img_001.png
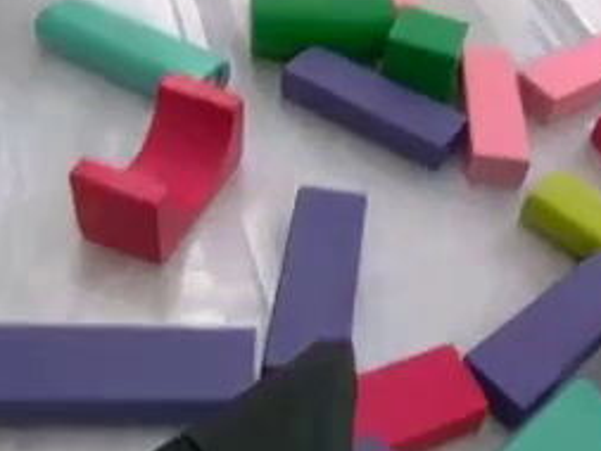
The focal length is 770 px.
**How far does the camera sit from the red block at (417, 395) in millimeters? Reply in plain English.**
It's roughly 225 millimeters from the lens.

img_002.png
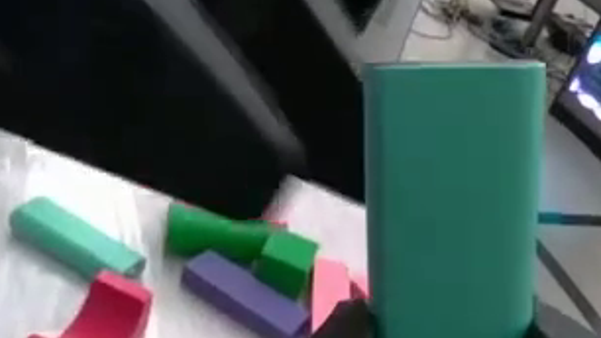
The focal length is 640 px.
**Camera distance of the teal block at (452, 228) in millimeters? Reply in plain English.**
Its depth is about 89 millimeters.

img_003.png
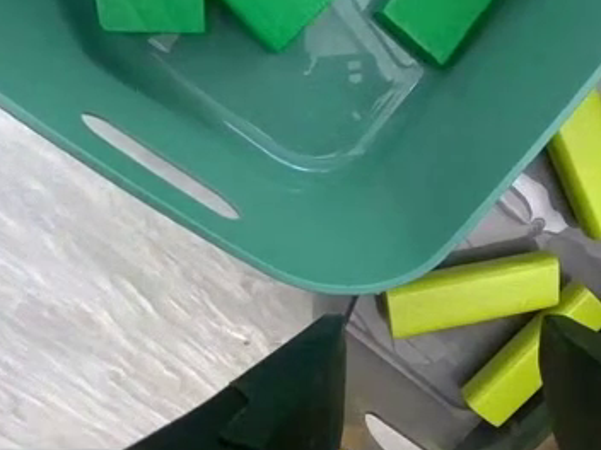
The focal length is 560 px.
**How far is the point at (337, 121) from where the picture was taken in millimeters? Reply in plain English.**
It's roughly 218 millimeters from the lens.

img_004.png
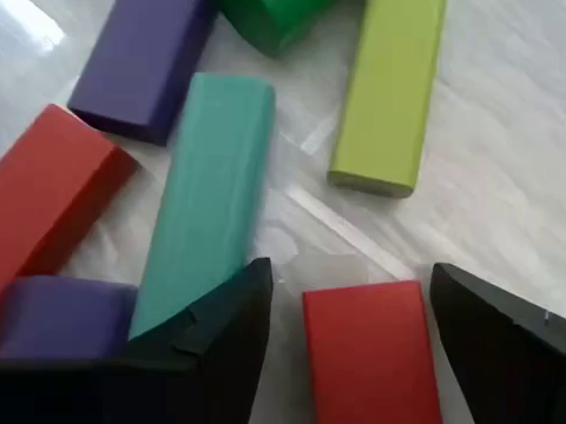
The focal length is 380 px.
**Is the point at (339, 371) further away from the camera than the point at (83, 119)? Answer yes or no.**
No

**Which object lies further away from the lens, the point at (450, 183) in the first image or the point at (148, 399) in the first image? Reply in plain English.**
Probably the point at (450, 183) in the first image.

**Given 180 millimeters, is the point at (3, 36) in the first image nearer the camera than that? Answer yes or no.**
No

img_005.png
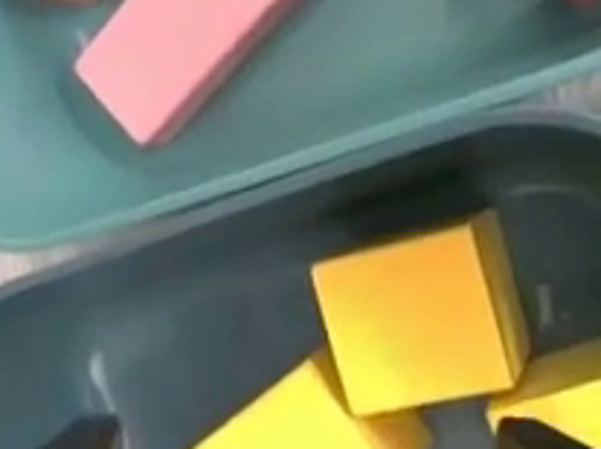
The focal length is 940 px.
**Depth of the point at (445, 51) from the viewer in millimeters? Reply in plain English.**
186 millimeters from the camera.

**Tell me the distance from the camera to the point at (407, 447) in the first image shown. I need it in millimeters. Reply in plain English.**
Somewhere near 219 millimeters.

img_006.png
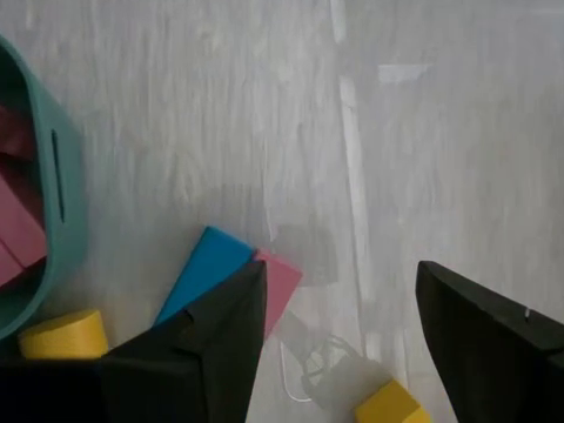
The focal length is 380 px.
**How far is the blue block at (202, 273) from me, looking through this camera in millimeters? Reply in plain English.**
About 179 millimeters.

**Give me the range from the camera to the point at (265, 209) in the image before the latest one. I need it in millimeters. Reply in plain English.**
I'd estimate 178 millimeters.

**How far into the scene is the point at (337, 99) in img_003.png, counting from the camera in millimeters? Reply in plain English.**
Approximately 216 millimeters.

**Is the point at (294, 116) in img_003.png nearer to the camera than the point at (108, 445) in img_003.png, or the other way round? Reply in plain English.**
The point at (294, 116) in img_003.png is nearer.

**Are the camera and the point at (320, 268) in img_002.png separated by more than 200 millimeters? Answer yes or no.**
Yes

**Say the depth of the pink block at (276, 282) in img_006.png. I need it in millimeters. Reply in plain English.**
The pink block at (276, 282) in img_006.png sits about 187 millimeters away.

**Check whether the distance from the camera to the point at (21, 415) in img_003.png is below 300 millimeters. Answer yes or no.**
Yes

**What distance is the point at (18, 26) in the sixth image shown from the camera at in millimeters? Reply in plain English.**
Its depth is about 182 millimeters.

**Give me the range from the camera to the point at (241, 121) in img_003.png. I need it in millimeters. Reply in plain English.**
Around 215 millimeters.

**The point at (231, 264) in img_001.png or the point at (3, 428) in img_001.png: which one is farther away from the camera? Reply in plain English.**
It would be the point at (231, 264) in img_001.png.

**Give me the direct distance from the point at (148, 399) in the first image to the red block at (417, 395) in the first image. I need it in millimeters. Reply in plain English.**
Best guess: 75 millimeters.

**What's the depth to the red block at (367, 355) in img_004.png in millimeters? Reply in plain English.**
Around 94 millimeters.

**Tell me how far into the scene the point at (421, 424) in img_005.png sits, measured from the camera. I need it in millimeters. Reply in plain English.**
Close to 195 millimeters.

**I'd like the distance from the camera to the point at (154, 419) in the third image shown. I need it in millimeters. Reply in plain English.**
It's about 255 millimeters away.

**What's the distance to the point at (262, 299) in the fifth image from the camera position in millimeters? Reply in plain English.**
It's about 206 millimeters away.

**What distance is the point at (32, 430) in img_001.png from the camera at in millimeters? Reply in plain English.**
Depth: 228 millimeters.

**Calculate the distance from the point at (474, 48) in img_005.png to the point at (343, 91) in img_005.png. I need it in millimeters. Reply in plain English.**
Somewhere around 27 millimeters.

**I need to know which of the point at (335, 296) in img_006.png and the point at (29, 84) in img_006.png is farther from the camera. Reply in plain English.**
The point at (335, 296) in img_006.png sits farther back.

